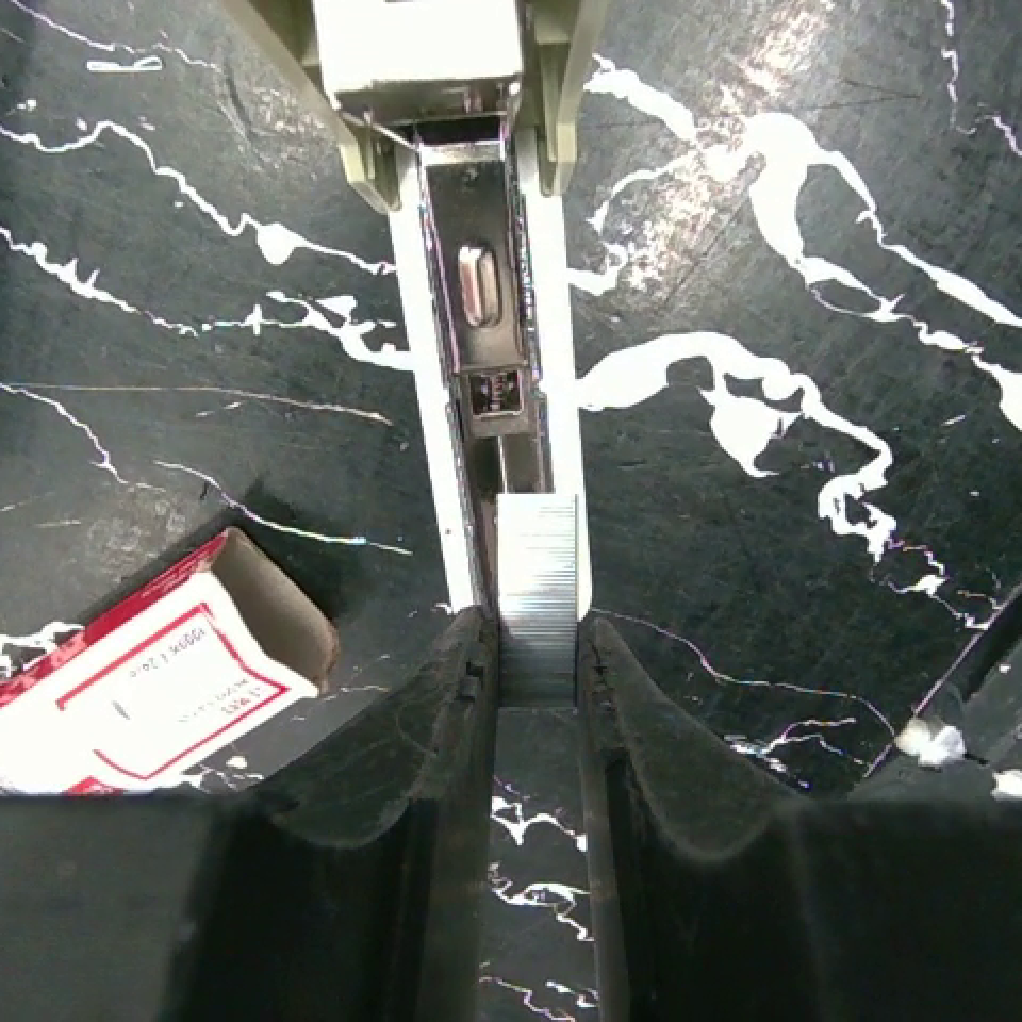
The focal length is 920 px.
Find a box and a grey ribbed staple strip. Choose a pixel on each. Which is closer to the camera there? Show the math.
Box: at (211, 648), depth ≈ 17.6 cm
Grey ribbed staple strip: at (537, 516), depth ≈ 14.3 cm
Depths: 14.3 < 17.6
Answer: grey ribbed staple strip
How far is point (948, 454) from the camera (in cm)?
19.4
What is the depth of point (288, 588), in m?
0.19
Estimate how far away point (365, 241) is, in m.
0.17
